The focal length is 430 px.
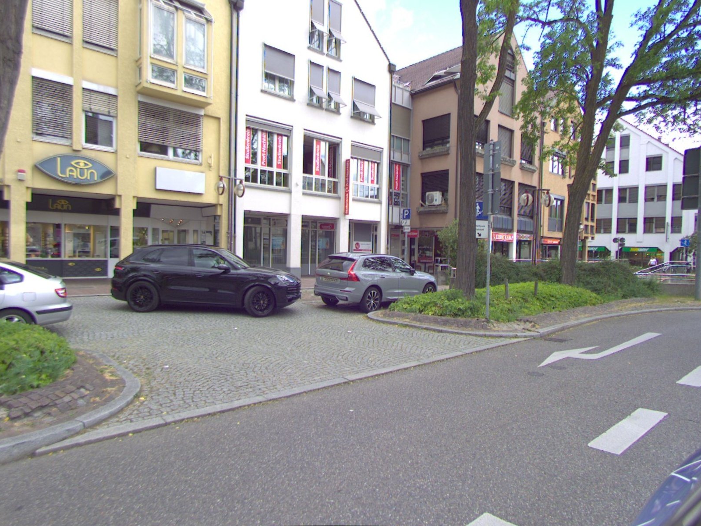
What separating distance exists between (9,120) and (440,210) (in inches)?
933

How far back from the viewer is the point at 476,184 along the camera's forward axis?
1105 centimetres

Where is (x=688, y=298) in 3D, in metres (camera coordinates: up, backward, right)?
(-1.24, -16.08, 12.13)

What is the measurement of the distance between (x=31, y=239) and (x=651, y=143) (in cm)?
5676

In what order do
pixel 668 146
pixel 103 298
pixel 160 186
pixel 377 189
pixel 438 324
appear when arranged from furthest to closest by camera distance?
pixel 668 146
pixel 377 189
pixel 160 186
pixel 103 298
pixel 438 324

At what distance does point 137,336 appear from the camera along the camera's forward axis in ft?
26.6

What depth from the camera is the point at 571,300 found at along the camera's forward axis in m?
12.5

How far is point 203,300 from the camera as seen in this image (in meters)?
10.7

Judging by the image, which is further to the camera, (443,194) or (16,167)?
(443,194)

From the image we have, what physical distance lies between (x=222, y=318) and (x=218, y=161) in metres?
9.84

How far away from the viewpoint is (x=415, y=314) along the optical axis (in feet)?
33.8

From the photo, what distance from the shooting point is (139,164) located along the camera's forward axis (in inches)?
628

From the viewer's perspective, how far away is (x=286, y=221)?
21439 mm

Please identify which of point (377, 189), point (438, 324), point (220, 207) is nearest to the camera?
point (438, 324)

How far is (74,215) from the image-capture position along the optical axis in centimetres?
1668

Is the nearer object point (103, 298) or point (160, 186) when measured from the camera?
point (103, 298)

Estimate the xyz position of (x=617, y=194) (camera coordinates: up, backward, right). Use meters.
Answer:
(7.53, -50.69, 30.43)

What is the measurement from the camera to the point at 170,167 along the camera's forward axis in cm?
1664

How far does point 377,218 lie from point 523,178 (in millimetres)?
12524

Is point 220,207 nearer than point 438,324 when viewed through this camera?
No

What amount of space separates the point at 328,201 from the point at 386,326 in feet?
43.9

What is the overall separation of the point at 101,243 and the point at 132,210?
1.81 meters

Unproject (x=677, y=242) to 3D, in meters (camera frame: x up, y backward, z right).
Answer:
(2.12, -47.19, 34.61)
